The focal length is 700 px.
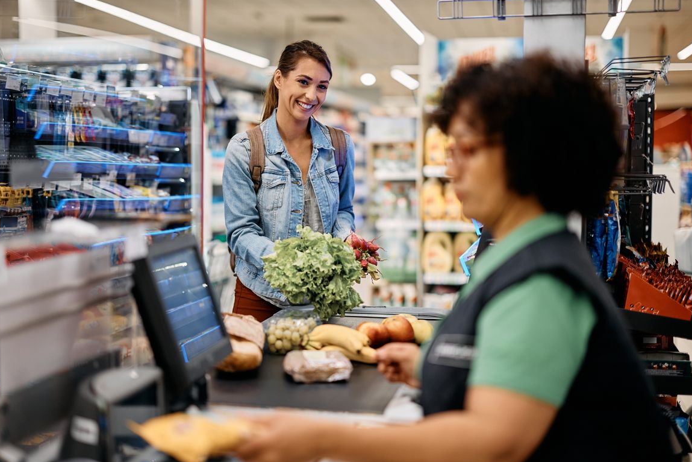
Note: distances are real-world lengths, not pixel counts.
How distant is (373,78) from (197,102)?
7406mm

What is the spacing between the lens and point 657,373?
2526 millimetres

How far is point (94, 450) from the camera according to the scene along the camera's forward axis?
41.6 inches

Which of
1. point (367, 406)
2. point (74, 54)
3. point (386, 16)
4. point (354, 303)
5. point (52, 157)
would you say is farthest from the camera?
point (386, 16)

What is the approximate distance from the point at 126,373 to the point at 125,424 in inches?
4.0

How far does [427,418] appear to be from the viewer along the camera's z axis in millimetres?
1054

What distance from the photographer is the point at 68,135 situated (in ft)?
13.4

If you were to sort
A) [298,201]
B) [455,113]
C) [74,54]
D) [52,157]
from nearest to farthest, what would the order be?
1. [455,113]
2. [298,201]
3. [52,157]
4. [74,54]

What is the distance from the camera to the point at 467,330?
1088mm

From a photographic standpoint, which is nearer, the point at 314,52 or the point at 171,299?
the point at 171,299

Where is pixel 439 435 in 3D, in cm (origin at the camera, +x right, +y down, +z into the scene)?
(13, 28, 97)

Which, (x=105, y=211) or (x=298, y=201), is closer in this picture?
(x=298, y=201)

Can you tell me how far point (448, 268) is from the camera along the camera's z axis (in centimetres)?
643

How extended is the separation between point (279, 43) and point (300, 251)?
13537mm

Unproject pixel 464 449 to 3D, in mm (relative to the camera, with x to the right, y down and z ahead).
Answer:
(162, 299, 955)

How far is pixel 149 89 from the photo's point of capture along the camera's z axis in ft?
16.3

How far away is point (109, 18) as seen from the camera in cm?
1090

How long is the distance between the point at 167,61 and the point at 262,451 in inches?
186

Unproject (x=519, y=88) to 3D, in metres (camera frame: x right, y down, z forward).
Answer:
(0.26, -0.21, 1.04)

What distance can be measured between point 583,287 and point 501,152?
235mm

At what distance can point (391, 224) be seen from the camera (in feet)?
22.0

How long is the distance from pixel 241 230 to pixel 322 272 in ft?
1.93
